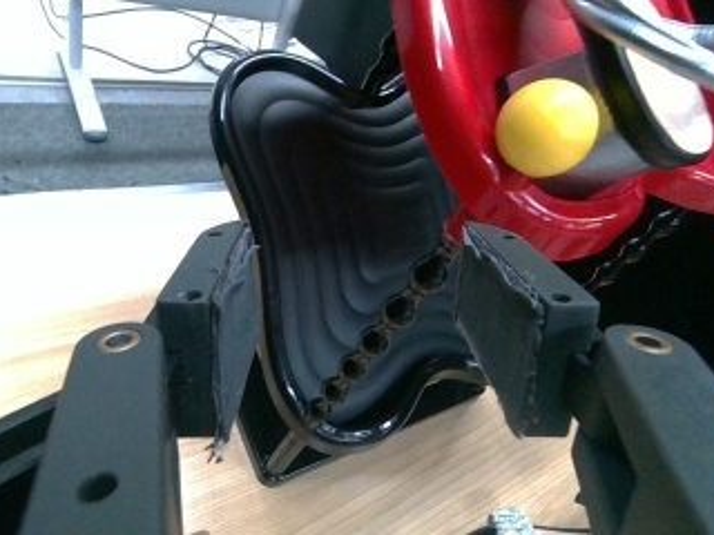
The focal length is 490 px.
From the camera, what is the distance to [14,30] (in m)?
1.581

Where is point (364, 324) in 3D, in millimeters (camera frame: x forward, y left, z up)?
(377, -5, -44)

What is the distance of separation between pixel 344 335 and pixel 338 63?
2.064m

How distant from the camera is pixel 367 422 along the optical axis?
34.1cm

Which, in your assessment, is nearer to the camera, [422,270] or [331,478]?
[422,270]

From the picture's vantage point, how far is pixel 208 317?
76 millimetres

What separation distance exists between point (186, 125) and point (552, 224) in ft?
5.495

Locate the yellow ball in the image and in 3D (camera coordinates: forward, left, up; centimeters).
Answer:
[543, 125], at (15.7, -5.9, 4.5)

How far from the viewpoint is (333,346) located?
0.354 m

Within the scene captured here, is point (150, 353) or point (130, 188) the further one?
point (130, 188)

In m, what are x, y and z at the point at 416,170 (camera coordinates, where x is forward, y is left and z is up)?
(0.444, -0.053, 0.088)

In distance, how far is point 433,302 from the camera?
422mm

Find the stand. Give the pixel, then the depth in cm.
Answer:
(333, 224), 38.1 cm

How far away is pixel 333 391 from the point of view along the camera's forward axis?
11.67 inches

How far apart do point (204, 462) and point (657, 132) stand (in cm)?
36.4

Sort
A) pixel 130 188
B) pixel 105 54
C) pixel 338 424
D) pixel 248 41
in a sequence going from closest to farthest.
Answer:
pixel 338 424 < pixel 130 188 < pixel 105 54 < pixel 248 41

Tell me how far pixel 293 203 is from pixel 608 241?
22.0 cm

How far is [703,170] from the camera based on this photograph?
0.910 feet

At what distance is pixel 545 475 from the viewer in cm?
50.7
